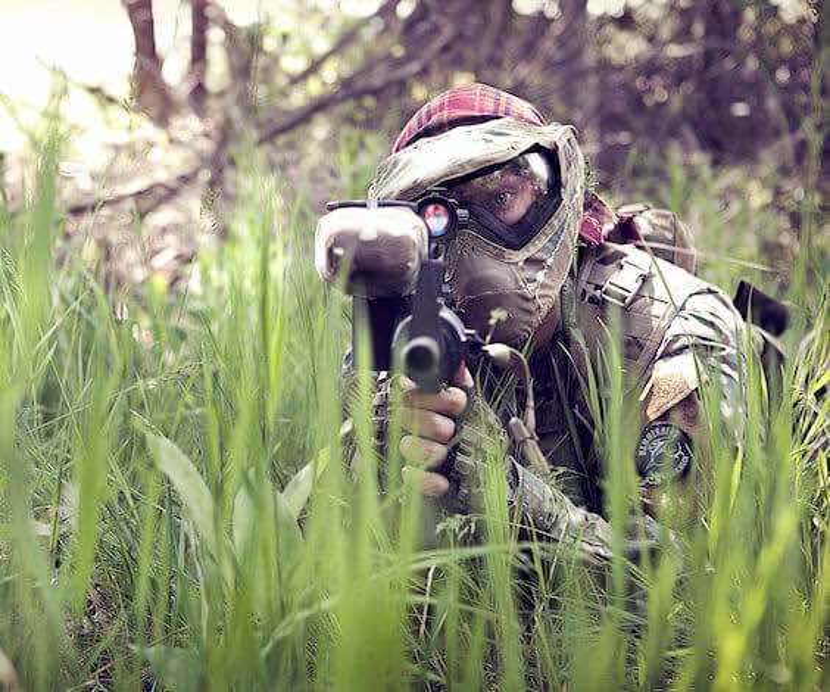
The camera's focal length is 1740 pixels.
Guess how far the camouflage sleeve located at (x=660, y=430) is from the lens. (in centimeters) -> 197 centimeters.
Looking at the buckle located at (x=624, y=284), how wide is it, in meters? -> 0.04 meters.
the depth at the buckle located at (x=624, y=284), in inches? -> 84 inches.
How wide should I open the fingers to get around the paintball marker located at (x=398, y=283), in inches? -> 5 inches.
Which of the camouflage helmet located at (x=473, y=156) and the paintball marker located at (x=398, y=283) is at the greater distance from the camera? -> The camouflage helmet.
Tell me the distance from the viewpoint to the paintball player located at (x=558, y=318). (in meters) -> 2.13 meters.
